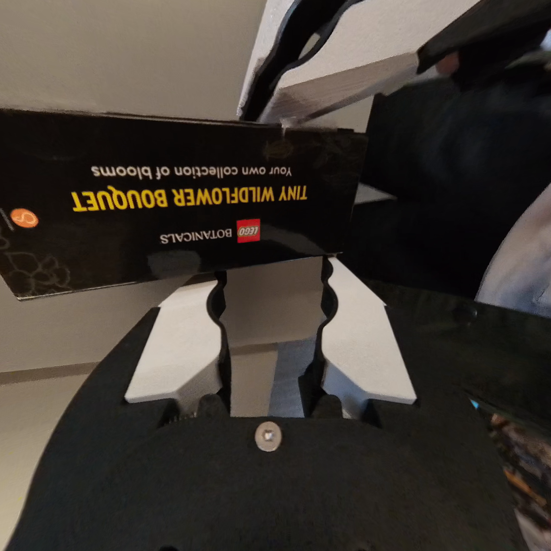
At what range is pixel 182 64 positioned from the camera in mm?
159

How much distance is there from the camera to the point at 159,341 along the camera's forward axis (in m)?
0.08

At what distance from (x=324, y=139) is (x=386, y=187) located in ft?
1.27

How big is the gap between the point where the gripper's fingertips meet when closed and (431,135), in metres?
0.34

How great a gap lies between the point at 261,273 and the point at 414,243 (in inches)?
10.84

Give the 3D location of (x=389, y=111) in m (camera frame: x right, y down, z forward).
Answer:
(0.189, -0.271, 0.382)

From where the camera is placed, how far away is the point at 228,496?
4.2 centimetres

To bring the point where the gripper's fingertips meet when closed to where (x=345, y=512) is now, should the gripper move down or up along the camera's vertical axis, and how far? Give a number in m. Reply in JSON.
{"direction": "down", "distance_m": 0.056}

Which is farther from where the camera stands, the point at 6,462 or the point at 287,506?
the point at 6,462

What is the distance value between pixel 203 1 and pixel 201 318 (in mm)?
208

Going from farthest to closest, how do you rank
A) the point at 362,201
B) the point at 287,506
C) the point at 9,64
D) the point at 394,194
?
the point at 362,201
the point at 394,194
the point at 9,64
the point at 287,506

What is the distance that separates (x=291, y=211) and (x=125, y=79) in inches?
6.05

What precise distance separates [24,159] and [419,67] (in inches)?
4.57

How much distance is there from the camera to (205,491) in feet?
0.14

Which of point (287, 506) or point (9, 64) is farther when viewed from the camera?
point (9, 64)

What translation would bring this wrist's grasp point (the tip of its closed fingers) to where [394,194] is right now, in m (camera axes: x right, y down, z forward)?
(0.213, -0.131, 0.259)

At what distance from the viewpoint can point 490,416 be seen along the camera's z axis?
1.04m

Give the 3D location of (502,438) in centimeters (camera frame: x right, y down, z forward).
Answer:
(114.2, 82.3, 116.5)

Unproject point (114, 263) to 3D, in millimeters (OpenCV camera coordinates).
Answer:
(-57, -4, 83)

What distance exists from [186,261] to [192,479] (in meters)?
0.07

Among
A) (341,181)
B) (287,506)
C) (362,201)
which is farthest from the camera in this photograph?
(362,201)

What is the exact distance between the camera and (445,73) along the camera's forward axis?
93mm

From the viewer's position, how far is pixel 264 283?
0.24 meters

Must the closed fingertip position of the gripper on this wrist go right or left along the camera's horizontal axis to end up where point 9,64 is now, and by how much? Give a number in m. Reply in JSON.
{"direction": "left", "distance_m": 0.150}

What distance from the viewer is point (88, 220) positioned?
7.3cm

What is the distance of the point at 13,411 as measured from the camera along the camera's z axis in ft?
0.75

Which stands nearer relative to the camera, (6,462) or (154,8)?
(154,8)
